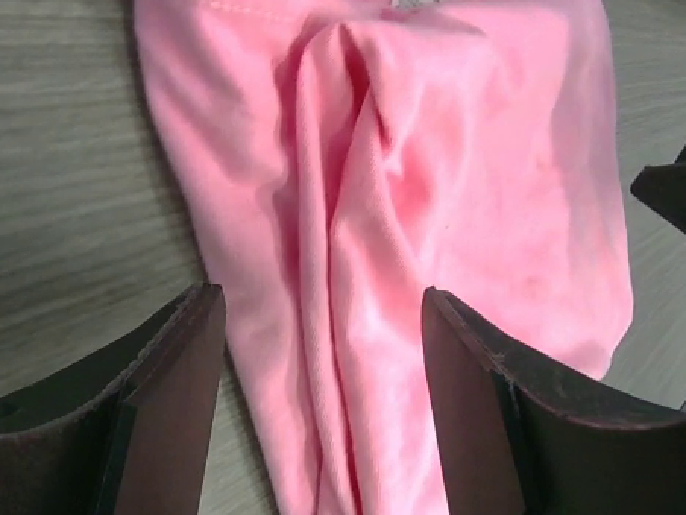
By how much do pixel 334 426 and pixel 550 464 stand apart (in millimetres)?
118

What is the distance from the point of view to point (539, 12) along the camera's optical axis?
21.9 cm

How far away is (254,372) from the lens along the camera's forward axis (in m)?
0.173

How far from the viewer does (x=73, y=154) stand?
0.141 m

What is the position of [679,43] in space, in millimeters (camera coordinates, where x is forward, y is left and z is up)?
(520, -299, 190)

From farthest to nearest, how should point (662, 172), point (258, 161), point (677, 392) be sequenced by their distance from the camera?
point (677, 392) > point (662, 172) > point (258, 161)

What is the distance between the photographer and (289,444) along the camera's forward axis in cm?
18.2

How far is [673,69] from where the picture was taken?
508 mm

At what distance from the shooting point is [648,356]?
0.494 meters

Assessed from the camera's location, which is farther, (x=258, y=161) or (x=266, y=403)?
(x=266, y=403)

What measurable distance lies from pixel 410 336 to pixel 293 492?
0.061 metres

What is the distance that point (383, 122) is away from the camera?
0.153m

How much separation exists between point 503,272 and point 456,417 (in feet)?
0.391

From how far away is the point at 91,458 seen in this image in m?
0.068

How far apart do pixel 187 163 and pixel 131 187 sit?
0.63 inches

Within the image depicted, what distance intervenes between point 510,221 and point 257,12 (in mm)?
129

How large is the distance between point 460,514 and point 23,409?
76 mm

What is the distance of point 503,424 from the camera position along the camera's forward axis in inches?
3.25

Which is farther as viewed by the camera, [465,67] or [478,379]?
[465,67]

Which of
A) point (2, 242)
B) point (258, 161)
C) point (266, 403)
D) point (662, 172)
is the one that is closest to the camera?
point (2, 242)

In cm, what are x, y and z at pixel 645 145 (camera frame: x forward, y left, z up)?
(46.2, -23.7, 8.8)

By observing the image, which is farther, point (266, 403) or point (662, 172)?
point (662, 172)

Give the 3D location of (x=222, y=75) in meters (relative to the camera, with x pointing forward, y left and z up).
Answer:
(0.139, 0.029, 0.043)
